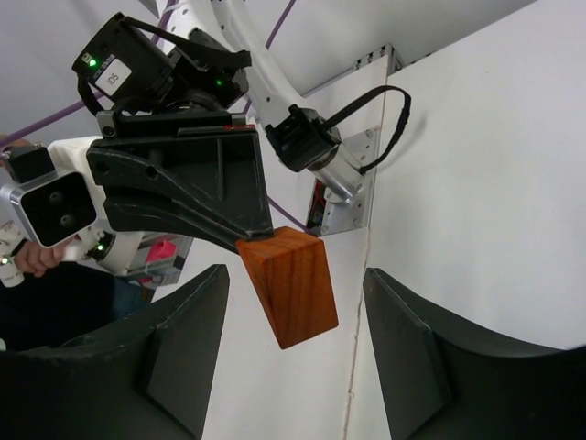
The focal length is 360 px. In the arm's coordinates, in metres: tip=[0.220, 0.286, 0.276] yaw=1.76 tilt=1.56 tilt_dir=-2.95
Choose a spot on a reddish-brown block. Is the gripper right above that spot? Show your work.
Reddish-brown block: at (286, 265)
Going straight down, the gripper lands at: (294, 277)
Offset right in the picture: about -0.001 m
Offset up in the picture: about 0.004 m
Picture right, in the arm's axes = (cos(yaw), sin(yaw)) = (cos(1.76), sin(1.76)) = (-0.188, 0.982)
Picture up, in the arm's axes = (-sin(yaw), cos(yaw)) = (-0.982, -0.188)
Move = offset right * picture right + offset up * picture up = -0.001 * (-0.188, 0.982) + 0.004 * (-0.982, -0.188) = (-0.004, -0.002) m
New position = tip + move = (0.220, 0.286) + (-0.004, -0.002) = (0.216, 0.284) m
Length of the move = sqrt((-0.004)^2 + (-0.002)^2) = 0.004 m
Lined up (within 0.02 m)? 0.004 < 0.02, so yes
